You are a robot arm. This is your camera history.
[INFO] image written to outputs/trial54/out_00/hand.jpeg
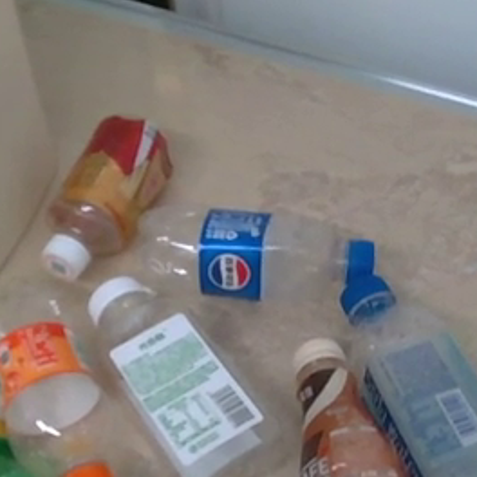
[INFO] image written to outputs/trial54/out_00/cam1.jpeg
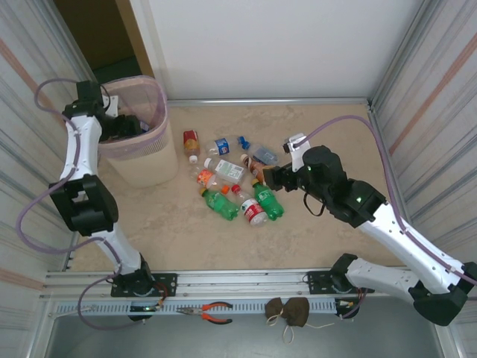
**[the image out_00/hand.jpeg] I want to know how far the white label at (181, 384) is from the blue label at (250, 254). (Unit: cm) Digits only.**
9.8

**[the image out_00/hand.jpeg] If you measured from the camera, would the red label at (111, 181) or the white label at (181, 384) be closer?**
white label

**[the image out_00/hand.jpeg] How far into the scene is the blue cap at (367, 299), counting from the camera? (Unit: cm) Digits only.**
44.4

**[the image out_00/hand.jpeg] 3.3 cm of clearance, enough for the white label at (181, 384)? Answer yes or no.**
No

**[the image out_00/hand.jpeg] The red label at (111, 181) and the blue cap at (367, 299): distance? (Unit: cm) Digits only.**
20.0

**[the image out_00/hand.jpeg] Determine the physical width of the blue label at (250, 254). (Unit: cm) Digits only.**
4.2

